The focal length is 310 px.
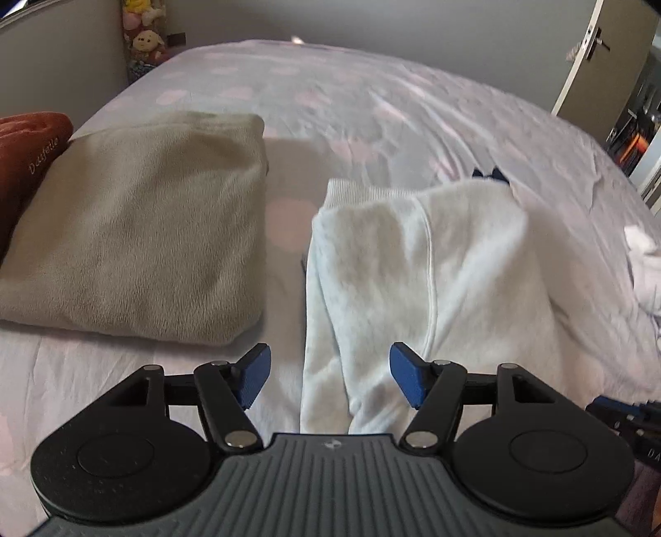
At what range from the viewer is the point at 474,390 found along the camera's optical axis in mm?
88

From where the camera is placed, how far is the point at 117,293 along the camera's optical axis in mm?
197

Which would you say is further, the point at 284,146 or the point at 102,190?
the point at 284,146

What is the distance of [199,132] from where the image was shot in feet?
0.973

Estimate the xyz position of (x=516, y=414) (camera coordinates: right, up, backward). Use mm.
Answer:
(46, -35, -61)

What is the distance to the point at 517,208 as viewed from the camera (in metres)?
0.271

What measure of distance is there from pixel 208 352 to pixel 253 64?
69.3cm

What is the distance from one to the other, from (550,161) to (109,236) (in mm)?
780

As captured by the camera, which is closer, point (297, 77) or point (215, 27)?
point (297, 77)

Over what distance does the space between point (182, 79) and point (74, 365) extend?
0.651 m

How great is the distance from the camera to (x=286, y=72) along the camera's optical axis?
1.872 ft

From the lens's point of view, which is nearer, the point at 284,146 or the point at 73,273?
the point at 73,273

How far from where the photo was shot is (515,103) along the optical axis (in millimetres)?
731

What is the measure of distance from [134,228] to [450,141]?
491 mm

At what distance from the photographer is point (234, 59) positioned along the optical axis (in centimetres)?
63.1

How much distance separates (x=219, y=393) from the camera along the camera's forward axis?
0.079 metres

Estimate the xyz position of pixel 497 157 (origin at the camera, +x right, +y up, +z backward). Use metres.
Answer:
(0.304, 0.216, -0.477)

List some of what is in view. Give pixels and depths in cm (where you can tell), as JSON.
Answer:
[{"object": "rust-red cloth", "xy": [25, 144]}, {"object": "folded light grey sweatshirt", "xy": [425, 264], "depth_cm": 23.7}, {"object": "folded beige fleece", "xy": [140, 231], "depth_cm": 22.4}]
